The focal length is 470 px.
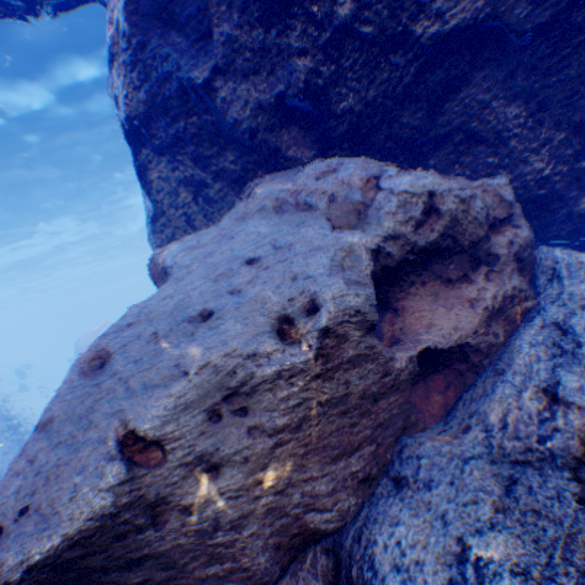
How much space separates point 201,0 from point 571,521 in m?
4.11

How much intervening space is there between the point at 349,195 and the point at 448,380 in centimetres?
153

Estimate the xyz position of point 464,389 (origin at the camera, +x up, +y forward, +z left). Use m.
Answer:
(-0.71, 3.27, -1.26)

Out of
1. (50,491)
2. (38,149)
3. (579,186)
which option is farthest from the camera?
(38,149)

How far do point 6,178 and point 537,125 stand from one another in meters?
23.1

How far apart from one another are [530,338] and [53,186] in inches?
1026

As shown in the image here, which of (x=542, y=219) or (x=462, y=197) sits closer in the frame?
(x=462, y=197)

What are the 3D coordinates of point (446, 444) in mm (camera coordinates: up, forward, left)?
(-902, 2625, -910)

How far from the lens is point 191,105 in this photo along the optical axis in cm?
418

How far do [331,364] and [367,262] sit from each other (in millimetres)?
719

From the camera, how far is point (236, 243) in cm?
339

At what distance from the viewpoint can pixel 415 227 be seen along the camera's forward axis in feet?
10.2

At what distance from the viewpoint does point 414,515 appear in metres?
2.24

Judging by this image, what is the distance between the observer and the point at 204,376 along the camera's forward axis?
2.55 metres

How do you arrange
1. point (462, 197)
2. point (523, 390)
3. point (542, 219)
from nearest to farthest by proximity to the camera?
point (523, 390) < point (462, 197) < point (542, 219)

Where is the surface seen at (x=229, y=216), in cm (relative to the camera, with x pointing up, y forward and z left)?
(59, 382, 49)

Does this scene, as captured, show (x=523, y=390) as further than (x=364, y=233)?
No

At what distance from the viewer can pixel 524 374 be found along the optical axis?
2.79 m

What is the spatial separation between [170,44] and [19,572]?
3.78 metres

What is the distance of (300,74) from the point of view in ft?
12.2

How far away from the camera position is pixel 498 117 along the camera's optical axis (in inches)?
157

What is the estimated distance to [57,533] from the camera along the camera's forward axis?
84.8 inches

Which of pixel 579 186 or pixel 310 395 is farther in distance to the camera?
pixel 579 186
